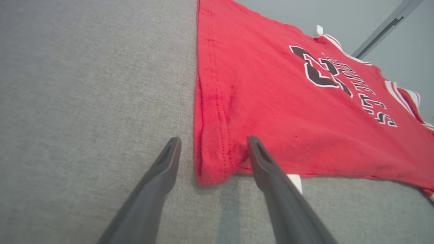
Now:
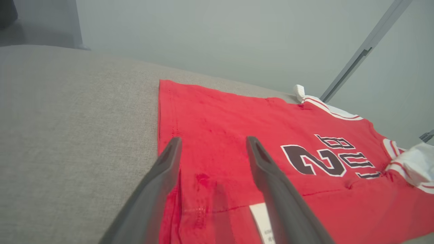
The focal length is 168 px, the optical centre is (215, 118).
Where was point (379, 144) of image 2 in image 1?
[380, 81]
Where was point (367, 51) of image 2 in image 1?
[397, 20]
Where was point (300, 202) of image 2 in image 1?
on the gripper
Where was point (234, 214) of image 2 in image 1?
[248, 56]
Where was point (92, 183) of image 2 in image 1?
[156, 20]
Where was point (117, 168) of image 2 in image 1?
[171, 19]
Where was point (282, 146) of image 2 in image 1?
[292, 48]
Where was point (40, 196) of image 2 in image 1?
[125, 16]
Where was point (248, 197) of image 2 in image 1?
[259, 55]
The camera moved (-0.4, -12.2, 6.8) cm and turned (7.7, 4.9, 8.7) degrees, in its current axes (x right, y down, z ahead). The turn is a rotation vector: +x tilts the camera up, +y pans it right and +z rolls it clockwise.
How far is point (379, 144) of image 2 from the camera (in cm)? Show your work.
In image 1: (380, 81)
Lens distortion: too large to triangulate
Estimated depth ≈ 28.5 cm
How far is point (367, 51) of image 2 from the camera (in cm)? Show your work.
In image 1: (397, 20)
Lens distortion: too large to triangulate
Estimated depth ≈ 61.0 cm
